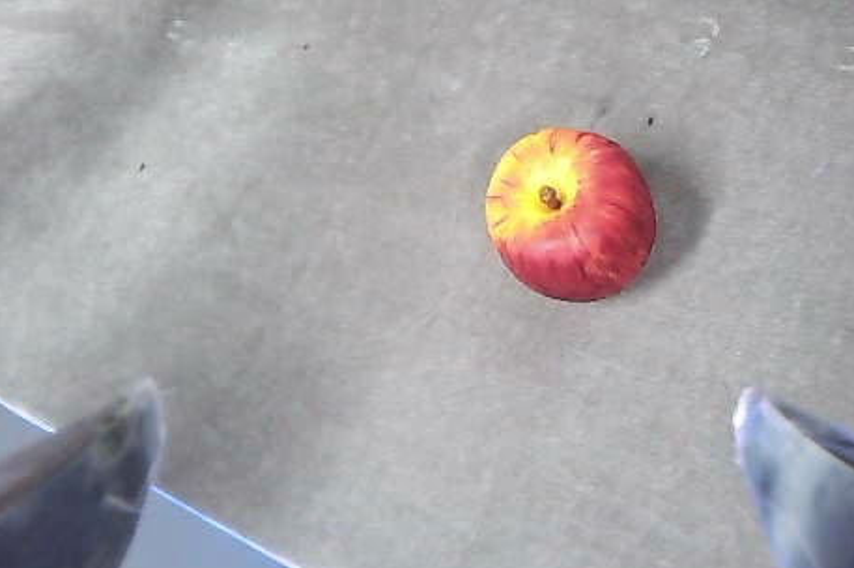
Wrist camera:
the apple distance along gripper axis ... 197 mm.
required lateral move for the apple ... Right.
